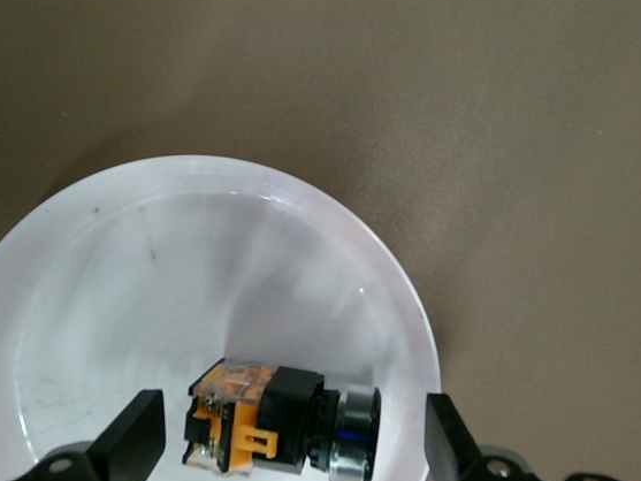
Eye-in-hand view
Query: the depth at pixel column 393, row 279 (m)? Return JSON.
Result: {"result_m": 0.169}
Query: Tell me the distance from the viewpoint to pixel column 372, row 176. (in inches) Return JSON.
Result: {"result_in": 7.0}
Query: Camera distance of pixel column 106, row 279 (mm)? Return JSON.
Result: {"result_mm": 176}
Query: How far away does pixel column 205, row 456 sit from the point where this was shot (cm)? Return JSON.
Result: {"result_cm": 15.8}
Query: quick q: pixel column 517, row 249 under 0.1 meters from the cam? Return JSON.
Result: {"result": false}
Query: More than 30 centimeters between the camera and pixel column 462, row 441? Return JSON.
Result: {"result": false}
